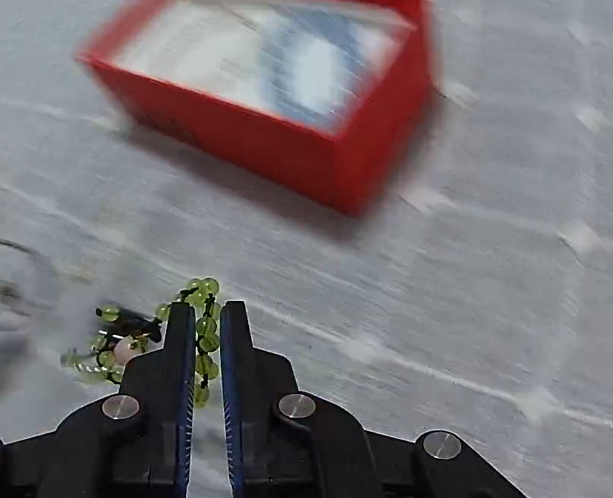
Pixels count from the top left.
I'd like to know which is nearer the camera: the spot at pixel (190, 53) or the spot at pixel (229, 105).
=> spot at pixel (229, 105)
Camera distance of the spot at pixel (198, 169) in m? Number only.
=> 0.244
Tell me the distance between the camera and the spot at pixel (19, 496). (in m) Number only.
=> 0.061
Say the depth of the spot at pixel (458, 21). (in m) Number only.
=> 0.252
